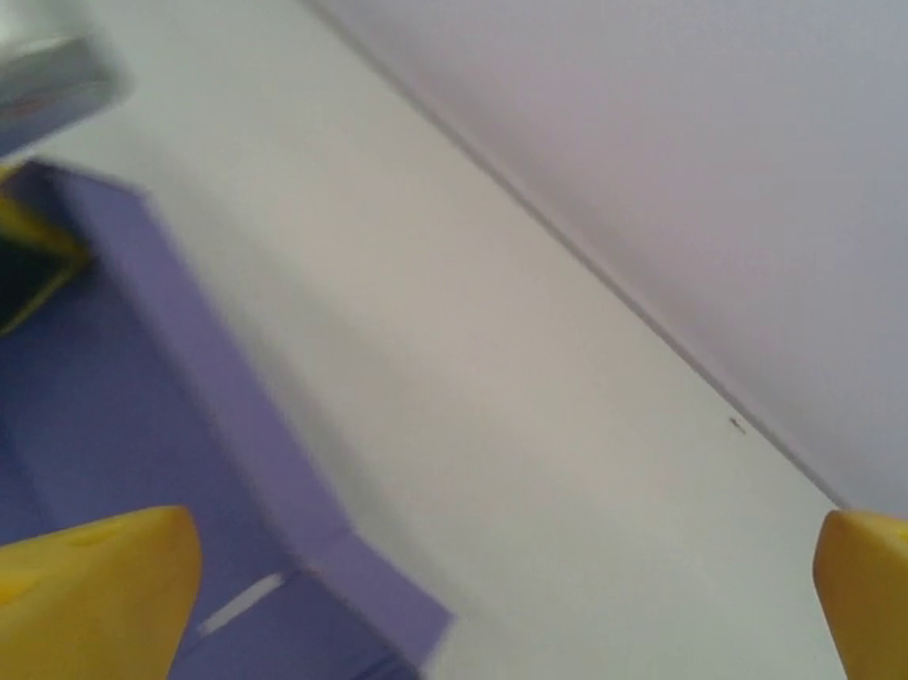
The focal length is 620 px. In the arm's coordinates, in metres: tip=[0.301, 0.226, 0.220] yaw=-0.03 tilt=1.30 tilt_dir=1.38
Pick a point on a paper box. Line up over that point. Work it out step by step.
Paper box: pixel (111, 396)
Spot straight below the gripper: below the picture
Offset right in the picture: about -0.082 m
Offset up in the picture: about 0.092 m
Picture right, in the arm's axes = (cos(yaw), sin(yaw)) = (cos(-0.03), sin(-0.03)) = (1.000, -0.030)
Picture up, in the arm's axes = (-sin(yaw), cos(yaw)) = (0.030, 1.000)
Move = offset right * picture right + offset up * picture up = -0.082 * (1.000, -0.030) + 0.092 * (0.030, 1.000) = (-0.079, 0.094) m
Target = tip + move = (0.301, 0.226) + (-0.079, 0.094) = (0.222, 0.320) m
Length of the move = sqrt((-0.079)^2 + 0.094^2) = 0.123 m
Lined up before the move (within 0.02 m)? 0.123 >= 0.02, so no
